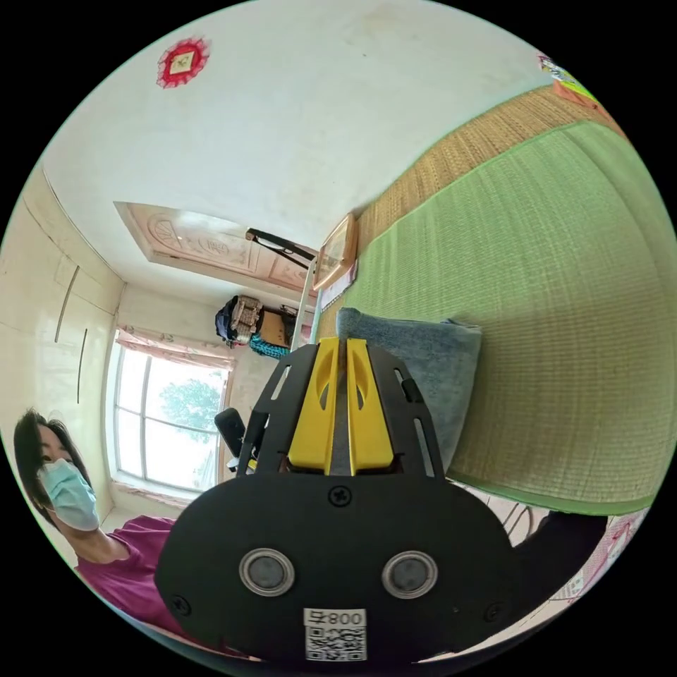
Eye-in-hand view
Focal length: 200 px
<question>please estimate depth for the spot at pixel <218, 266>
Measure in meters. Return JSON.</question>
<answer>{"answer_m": 1.9}</answer>
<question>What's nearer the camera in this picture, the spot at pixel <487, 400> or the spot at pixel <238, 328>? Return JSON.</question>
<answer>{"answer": "spot at pixel <487, 400>"}</answer>
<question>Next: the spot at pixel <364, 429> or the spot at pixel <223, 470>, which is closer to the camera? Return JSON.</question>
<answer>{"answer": "spot at pixel <364, 429>"}</answer>
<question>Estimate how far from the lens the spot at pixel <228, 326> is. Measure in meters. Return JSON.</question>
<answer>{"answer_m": 2.2}</answer>
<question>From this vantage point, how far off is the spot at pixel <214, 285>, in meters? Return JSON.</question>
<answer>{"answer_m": 2.2}</answer>
